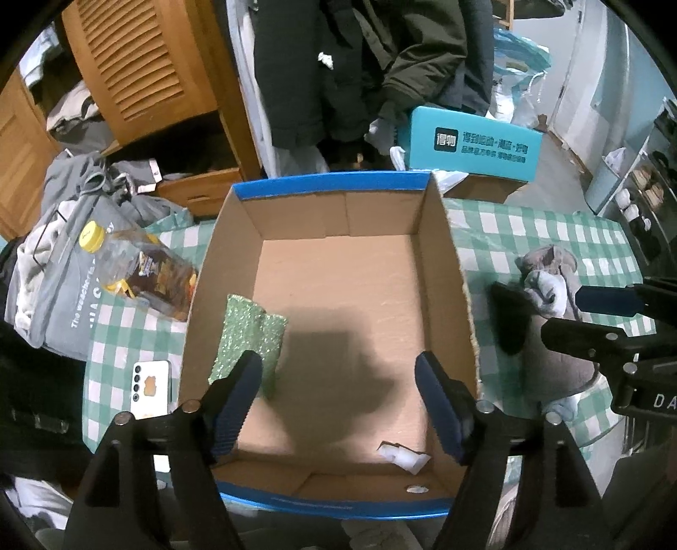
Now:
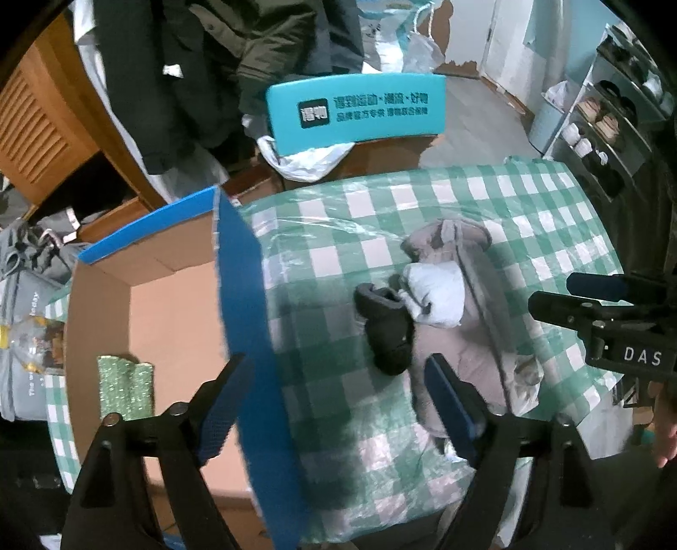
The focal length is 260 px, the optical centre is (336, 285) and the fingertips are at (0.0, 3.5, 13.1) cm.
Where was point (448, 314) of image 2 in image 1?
[560, 306]
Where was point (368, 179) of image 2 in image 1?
[494, 205]
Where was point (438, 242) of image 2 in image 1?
[548, 261]
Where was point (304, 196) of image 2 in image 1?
[450, 205]
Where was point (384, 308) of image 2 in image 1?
[522, 297]
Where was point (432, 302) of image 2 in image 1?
[555, 294]
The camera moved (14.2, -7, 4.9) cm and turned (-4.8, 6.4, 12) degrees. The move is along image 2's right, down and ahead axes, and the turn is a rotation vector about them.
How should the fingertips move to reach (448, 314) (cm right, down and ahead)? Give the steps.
Match in image 1: (560, 306)
Lens distortion: too large to triangulate
Depth ≈ 19.5 cm
Right of the camera ≈ 9.0 cm
Down from the camera ≈ 2.3 cm
From the fingertips = (right, down, depth) - fingertips = (9.0, 2.3, 19.5) - (0.0, 3.5, 13.1) = (9.0, -1.2, 6.4) cm
If I closed now, would that point be between the fingertips? no
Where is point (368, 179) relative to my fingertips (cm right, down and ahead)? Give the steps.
Match in image 1: (494, 205)
Lens distortion: too large to triangulate
Depth ≈ 31.5 cm
Right of the camera ≈ 4.1 cm
Down from the camera ≈ -13.7 cm
From the fingertips = (right, down, depth) - fingertips = (4.1, -13.7, 31.5) - (0.0, 3.5, 13.1) = (4.1, -17.2, 18.4) cm
If I closed now, would that point be between the fingertips? no
